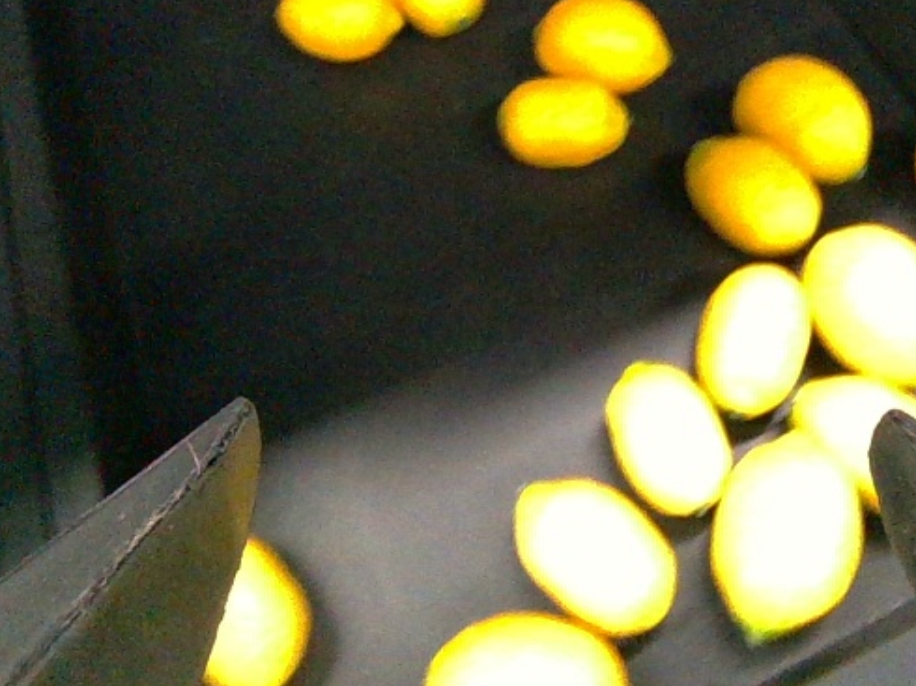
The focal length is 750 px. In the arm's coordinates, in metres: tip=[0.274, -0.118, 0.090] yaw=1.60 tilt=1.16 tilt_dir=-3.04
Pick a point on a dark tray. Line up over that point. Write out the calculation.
Dark tray: pixel (281, 277)
Going straight down, the gripper lands at: (615, 684)
Error right in the image: about -0.197 m
Error up in the image: about 0.234 m
Image right, in the arm's axes = (cos(yaw), sin(yaw)) = (cos(1.60), sin(1.60)) = (-0.029, 1.000)
Image up, in the arm's axes = (-sin(yaw), cos(yaw)) = (-1.000, -0.029)
Move = error right * image right + error up * image up = -0.197 * (-0.029, 1.000) + 0.234 * (-1.000, -0.029) = (-0.228, -0.204) m
Target = tip + move = (0.274, -0.118) + (-0.228, -0.204) = (0.046, -0.322) m
Distance to move = sqrt((-0.228)^2 + (-0.204)^2) = 0.306 m
Lined up before moving (within 0.02 m)? 0.306 >= 0.02, so no
